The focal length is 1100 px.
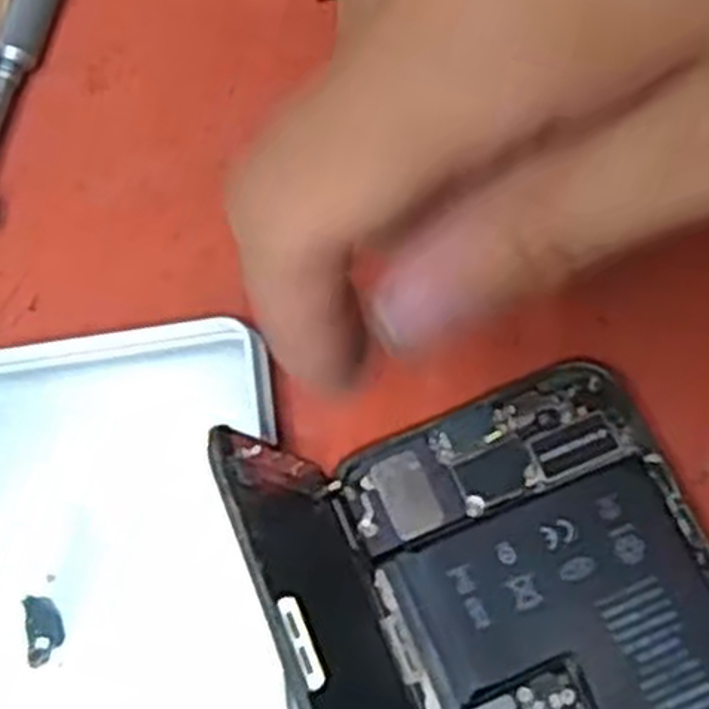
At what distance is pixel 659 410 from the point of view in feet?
0.825

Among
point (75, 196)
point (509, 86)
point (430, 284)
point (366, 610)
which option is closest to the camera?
point (509, 86)

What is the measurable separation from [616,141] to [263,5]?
162 mm

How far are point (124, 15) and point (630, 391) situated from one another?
0.165 m

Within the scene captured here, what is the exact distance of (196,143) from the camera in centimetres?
27.9

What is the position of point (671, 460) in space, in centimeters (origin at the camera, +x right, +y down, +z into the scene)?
(7.0, 2.3, 24.9)

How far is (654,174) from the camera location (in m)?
0.158

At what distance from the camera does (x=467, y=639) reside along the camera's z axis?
23.6 centimetres

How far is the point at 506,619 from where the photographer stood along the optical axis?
237 mm

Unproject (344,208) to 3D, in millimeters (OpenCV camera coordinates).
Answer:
(-1, -21, 154)

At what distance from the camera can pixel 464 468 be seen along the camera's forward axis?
247mm

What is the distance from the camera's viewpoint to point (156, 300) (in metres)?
0.266

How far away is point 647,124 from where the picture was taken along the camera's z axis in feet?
0.503

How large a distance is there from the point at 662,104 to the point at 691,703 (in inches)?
5.16

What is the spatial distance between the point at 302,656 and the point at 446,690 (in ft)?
0.229

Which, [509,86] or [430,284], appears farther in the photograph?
[430,284]

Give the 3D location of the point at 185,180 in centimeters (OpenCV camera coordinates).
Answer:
(-4.3, -4.4, 27.7)

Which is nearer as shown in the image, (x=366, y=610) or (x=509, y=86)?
(x=509, y=86)

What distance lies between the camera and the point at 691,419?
252 mm

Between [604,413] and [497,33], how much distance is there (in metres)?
0.130

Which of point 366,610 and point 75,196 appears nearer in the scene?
point 366,610

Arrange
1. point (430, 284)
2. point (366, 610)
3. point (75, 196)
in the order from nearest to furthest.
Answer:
1. point (430, 284)
2. point (366, 610)
3. point (75, 196)

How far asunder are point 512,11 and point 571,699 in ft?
0.490
